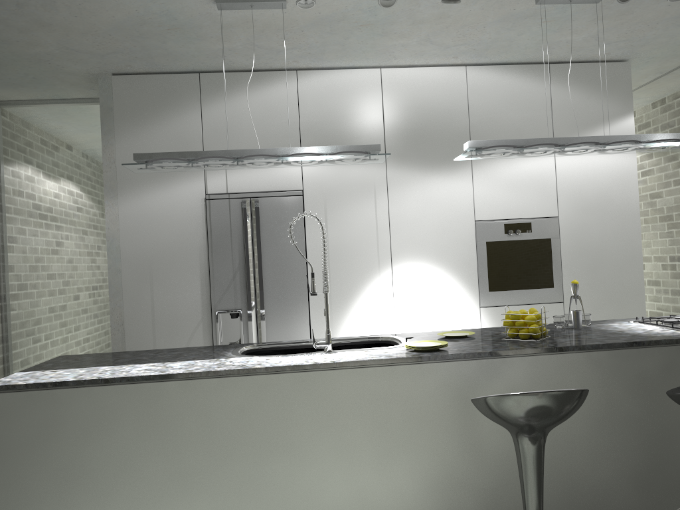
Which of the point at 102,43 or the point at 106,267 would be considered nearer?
the point at 102,43

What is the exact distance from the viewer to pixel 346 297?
4660mm

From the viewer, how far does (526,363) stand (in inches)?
111

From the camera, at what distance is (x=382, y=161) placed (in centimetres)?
357

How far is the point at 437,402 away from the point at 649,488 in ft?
3.71

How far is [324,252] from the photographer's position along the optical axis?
3079 mm

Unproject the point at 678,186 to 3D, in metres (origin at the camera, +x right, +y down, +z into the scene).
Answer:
(3.47, -0.70, 6.05)

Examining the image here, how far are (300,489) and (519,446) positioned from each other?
1.02 metres

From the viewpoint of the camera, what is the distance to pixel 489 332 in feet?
11.5

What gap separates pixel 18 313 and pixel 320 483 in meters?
3.60

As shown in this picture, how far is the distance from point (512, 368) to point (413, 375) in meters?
0.48

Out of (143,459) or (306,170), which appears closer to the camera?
(143,459)

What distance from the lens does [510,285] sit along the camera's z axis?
477 centimetres

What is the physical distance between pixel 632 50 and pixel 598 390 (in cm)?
311

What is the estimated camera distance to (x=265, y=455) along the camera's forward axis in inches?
107

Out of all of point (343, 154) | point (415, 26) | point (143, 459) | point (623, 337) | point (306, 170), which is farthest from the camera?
point (306, 170)

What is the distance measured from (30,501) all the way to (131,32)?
2.80m

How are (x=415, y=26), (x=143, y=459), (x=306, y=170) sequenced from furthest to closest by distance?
(x=306, y=170)
(x=415, y=26)
(x=143, y=459)

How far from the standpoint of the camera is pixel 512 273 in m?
4.77

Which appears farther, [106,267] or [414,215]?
[106,267]

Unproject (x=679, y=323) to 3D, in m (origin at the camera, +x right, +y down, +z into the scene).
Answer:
(1.84, 0.37, 3.20)

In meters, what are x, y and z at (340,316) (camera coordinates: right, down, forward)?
(0.00, 0.49, 4.65)

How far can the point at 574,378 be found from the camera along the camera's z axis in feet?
9.32
